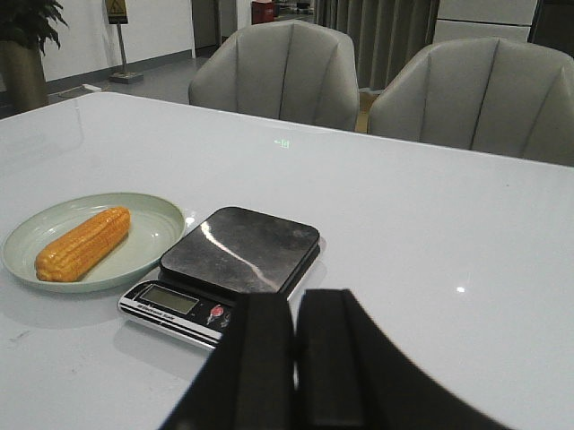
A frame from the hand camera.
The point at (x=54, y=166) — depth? 74.5 cm.
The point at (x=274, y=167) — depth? 75.9 cm.
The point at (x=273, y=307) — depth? 10.4 cm.
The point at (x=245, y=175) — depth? 72.7 cm.
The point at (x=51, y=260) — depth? 44.2 cm.
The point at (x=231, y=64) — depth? 125.4 cm.
